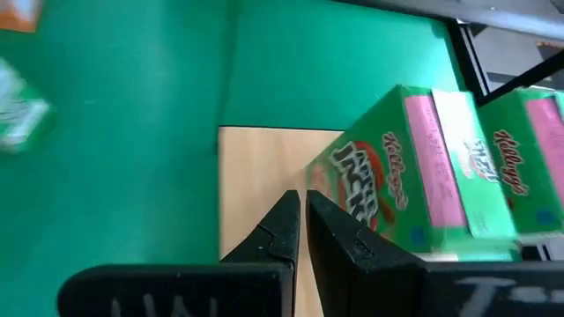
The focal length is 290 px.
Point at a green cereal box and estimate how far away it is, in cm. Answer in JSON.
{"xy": [404, 171], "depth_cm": 11.9}
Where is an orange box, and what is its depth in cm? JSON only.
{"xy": [18, 18], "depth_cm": 24.6}
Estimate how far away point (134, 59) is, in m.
0.271
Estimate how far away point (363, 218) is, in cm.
14.3
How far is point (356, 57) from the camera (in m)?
0.349
